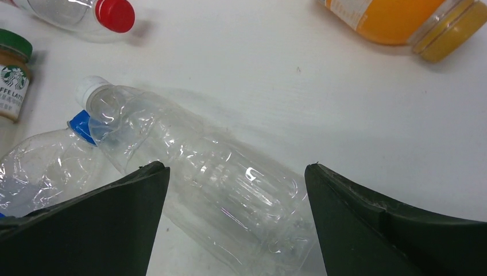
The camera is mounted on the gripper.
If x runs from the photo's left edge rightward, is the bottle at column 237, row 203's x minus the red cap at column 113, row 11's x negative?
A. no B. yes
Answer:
A.
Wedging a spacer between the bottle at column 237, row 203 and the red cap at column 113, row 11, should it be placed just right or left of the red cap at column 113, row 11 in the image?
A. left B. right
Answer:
B.
